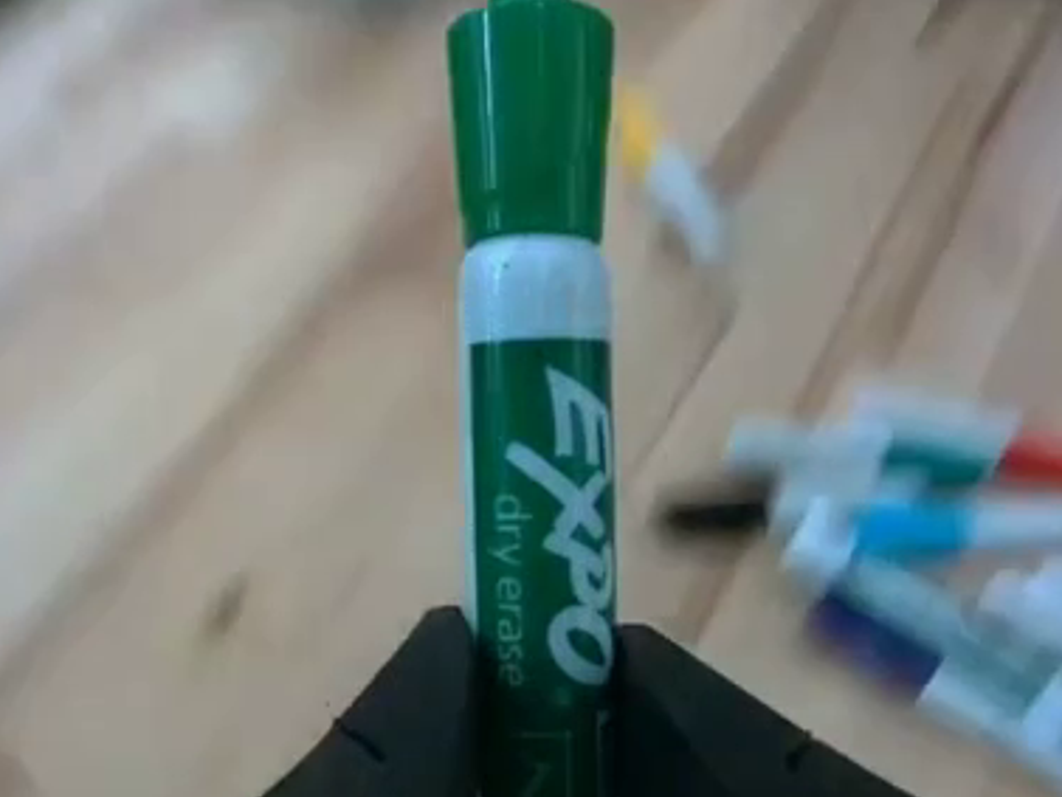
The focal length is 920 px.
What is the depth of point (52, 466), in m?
0.302
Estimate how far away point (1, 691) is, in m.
0.267
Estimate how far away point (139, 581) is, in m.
0.284
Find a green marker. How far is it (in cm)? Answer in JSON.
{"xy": [531, 43], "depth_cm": 9.4}
